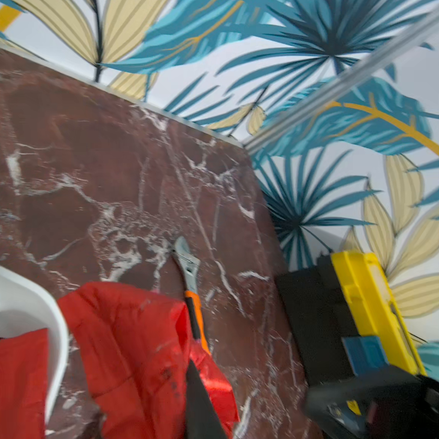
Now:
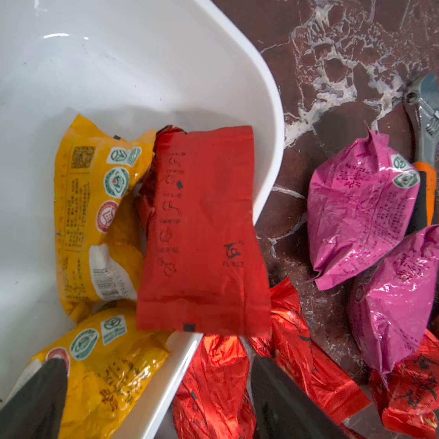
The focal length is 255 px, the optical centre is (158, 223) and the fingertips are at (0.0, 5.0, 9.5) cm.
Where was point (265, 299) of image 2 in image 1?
out of view
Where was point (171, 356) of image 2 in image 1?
out of view
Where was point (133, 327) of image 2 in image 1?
out of view
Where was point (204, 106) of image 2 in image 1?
[17, 308]
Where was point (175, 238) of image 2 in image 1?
out of view
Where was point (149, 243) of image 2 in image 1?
out of view
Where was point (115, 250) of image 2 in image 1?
out of view
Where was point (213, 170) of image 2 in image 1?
[14, 379]
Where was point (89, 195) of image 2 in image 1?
out of view
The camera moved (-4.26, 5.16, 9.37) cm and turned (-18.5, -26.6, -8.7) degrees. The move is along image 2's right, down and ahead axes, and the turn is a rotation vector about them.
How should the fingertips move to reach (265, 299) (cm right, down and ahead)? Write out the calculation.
Match in image 1: out of view, so can't triangulate
Depth ≈ 10.1 cm
Right of the camera ≈ 4.3 cm
Down from the camera ≈ 2.8 cm
Offset = (right, down, depth) - fingertips = (4.3, 2.8, 10.1) - (0.0, 5.0, 9.5) = (4.3, -2.2, 0.6) cm
Would the fingertips close on that exact spot? no
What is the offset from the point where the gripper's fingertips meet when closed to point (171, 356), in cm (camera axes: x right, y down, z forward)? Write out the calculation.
Match in image 1: out of view, so can't triangulate
Depth ≈ 11.9 cm
Right of the camera ≈ 0.6 cm
Down from the camera ≈ 5.8 cm
Offset = (right, down, depth) - fingertips = (0.6, 5.8, 11.9) - (0.0, 5.0, 9.5) = (0.6, 0.8, 2.4) cm
Would the fingertips close on that exact spot? no
